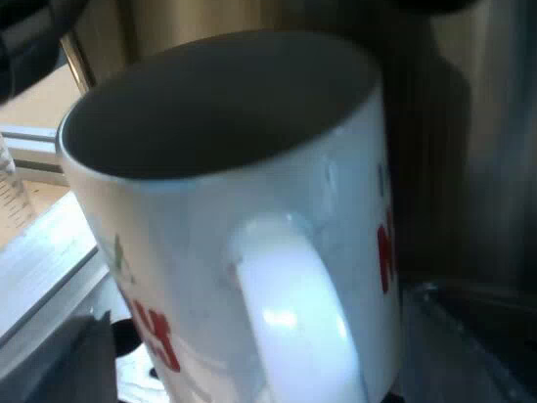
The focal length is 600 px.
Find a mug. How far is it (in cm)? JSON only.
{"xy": [189, 201], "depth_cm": 11.9}
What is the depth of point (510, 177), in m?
0.167
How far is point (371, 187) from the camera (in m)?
0.134
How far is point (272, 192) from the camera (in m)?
0.117
